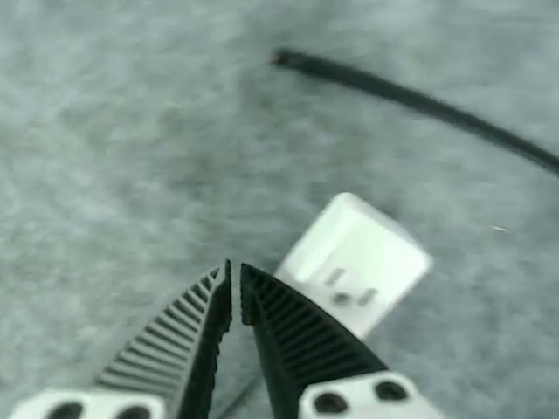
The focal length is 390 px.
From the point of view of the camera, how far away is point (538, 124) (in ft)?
0.47

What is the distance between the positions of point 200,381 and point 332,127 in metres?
0.09

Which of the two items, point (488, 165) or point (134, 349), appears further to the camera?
point (488, 165)

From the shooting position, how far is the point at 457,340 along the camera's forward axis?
15.0cm

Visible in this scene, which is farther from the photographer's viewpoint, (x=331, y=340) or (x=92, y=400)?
(x=331, y=340)

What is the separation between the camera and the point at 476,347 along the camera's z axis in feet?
0.50

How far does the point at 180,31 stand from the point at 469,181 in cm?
11.2

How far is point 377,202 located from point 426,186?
19mm

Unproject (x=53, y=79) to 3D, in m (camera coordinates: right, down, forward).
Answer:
(-0.070, -0.040, 0.122)

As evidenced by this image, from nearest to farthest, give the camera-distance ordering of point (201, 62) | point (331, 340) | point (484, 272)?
point (331, 340) → point (201, 62) → point (484, 272)

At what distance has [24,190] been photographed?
12.5 cm

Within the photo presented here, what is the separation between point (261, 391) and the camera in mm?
142

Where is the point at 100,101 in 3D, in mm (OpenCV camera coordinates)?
(-56, -34, 125)

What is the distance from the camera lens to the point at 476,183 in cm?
14.4

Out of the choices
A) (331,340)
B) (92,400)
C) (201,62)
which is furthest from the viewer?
(201,62)

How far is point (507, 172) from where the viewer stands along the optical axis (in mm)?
145

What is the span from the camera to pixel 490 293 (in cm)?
15.0

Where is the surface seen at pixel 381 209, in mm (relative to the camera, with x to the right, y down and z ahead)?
(36, 0, 141)

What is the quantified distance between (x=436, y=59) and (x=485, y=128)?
0.03 m

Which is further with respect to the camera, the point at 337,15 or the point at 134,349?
the point at 337,15

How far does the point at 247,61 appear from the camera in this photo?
0.424 ft

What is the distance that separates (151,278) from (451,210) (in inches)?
4.28

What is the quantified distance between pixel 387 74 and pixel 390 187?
3.9cm
